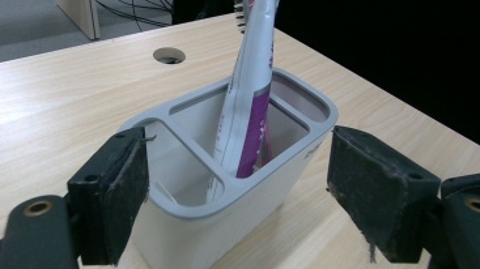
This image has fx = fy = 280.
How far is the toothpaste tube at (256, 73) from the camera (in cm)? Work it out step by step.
Actual size ≈ 2.5 cm
Endpoints: (234, 69), (271, 77)
Size in the image = √((271 - 234)² + (77 - 69)²) = 38 px
Distance from the camera = focal length × actual size / size in the image = 280 × 2.5 / 38 = 18.4 cm
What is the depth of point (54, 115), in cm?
31.0
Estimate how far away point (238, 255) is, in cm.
23.1
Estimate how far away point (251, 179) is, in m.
0.148
